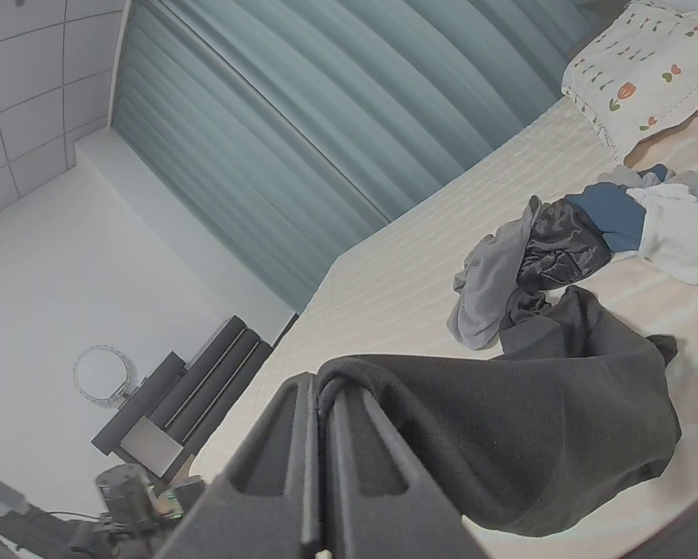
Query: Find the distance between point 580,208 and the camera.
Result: Point 580,208 sits about 46 cm away.
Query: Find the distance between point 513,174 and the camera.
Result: Point 513,174 sits about 93 cm away.
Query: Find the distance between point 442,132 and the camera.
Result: Point 442,132 sits about 150 cm away.
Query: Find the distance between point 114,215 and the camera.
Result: Point 114,215 sits about 263 cm away.
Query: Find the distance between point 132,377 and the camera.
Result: Point 132,377 sits about 240 cm away.
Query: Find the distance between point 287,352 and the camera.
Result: Point 287,352 sits about 140 cm away.
